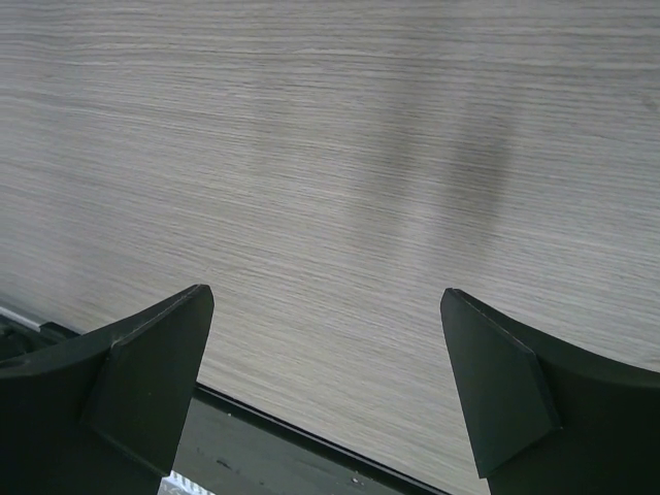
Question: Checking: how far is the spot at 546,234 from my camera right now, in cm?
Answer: 21.6 centimetres

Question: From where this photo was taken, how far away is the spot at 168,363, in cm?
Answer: 11.0 centimetres

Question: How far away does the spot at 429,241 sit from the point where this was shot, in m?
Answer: 0.244 metres

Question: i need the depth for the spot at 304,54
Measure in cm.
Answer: 24.2 centimetres

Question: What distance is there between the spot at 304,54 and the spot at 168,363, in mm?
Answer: 201 millimetres

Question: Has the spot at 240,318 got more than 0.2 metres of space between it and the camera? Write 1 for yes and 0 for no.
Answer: 1

